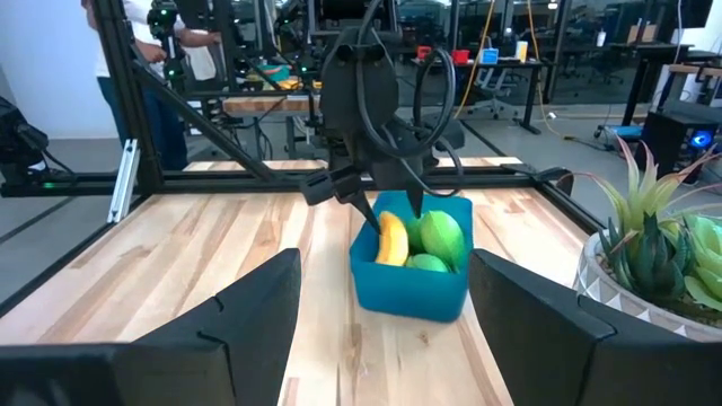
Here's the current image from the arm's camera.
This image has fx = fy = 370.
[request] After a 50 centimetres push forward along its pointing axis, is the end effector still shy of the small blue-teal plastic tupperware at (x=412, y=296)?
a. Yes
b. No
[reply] b
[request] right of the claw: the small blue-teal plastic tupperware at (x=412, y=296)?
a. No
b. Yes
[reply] b
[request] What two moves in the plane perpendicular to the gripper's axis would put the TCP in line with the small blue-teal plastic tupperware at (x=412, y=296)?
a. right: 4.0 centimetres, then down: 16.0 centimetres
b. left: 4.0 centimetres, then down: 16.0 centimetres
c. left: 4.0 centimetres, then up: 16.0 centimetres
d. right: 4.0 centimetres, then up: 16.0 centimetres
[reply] a
